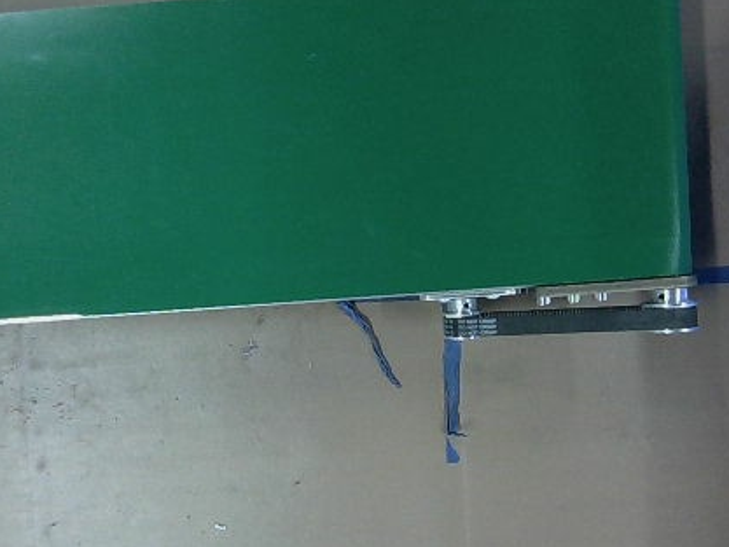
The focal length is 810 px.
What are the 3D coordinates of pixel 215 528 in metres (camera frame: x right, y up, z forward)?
(-0.089, -0.152, 0.478)

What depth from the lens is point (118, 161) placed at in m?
0.399

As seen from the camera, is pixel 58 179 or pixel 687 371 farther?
pixel 687 371

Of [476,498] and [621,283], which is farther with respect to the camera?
[476,498]

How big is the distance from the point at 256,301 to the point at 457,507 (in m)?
0.183

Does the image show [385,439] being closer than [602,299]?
No

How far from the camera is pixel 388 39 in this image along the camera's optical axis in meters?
0.396

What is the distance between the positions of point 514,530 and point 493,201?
0.205 m

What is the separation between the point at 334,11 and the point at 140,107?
10.5 centimetres

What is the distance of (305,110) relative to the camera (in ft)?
1.306

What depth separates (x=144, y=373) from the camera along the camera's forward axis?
0.475m

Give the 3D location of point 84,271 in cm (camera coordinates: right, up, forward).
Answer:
(-13.8, 0.1, 40.0)

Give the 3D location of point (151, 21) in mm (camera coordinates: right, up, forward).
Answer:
(-103, 122, 396)

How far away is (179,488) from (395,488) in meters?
0.129

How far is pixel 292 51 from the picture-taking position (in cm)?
39.7

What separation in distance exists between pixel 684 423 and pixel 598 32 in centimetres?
23.1

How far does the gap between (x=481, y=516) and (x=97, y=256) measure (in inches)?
10.42

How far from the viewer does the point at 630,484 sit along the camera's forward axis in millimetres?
478

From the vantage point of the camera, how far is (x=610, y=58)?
0.397 m

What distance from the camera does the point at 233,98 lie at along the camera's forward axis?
398mm

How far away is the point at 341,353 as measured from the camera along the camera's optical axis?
1.556 ft
